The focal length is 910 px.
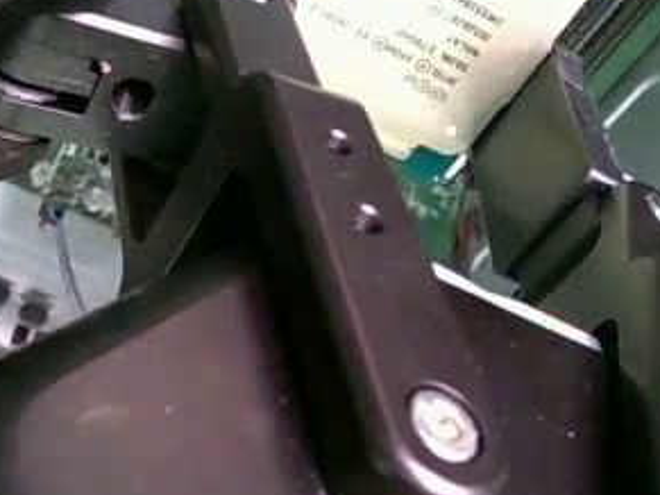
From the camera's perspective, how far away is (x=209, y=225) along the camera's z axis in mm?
89

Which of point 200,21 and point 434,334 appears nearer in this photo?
point 434,334

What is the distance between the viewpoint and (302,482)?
61 millimetres

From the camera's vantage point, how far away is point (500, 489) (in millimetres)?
62

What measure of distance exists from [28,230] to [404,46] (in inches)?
8.19

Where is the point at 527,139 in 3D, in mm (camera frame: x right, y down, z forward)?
(29, -16, 134)

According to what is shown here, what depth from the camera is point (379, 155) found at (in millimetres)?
83

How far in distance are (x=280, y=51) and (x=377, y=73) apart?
41 millimetres

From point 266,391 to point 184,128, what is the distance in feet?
0.159

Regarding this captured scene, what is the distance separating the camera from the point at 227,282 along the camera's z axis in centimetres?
7.2

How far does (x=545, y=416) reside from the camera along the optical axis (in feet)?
0.257

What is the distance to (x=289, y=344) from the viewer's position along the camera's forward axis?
69mm

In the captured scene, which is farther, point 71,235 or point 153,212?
point 71,235

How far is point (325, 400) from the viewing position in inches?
2.48

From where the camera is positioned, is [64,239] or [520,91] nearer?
[520,91]

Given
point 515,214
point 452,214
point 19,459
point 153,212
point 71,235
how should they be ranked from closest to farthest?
point 19,459 < point 153,212 < point 515,214 < point 452,214 < point 71,235

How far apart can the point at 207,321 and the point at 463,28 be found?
0.080 m

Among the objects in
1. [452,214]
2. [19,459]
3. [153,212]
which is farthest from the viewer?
[452,214]

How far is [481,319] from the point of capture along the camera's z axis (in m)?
0.084

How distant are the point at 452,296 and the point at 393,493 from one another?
3.0 centimetres

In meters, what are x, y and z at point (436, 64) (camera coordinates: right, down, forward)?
(0.016, -0.027, 0.135)

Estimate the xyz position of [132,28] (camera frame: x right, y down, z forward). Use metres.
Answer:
(-0.021, -0.023, 0.097)

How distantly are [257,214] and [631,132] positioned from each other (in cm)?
19.4
